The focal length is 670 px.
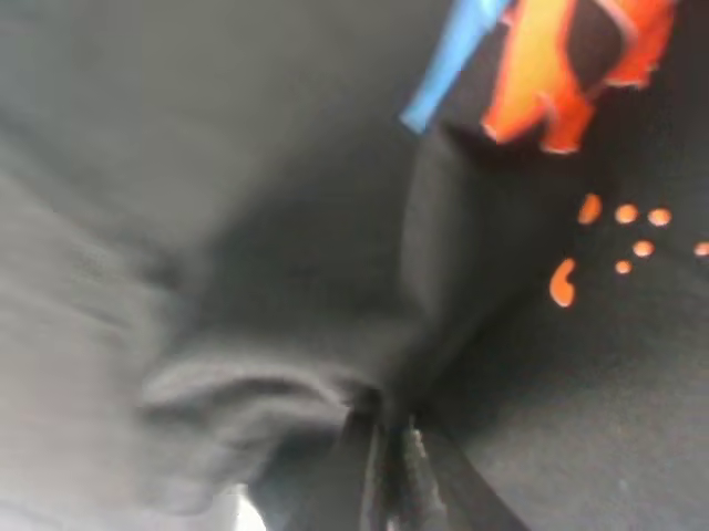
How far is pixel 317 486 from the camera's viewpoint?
0.09m

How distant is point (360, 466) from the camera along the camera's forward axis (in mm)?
98

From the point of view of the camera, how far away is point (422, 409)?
4.62 inches

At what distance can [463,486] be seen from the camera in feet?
0.30

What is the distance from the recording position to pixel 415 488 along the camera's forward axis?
109mm

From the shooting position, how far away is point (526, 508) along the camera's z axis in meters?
0.17

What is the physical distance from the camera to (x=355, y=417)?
0.11 meters

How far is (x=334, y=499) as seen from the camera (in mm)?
89
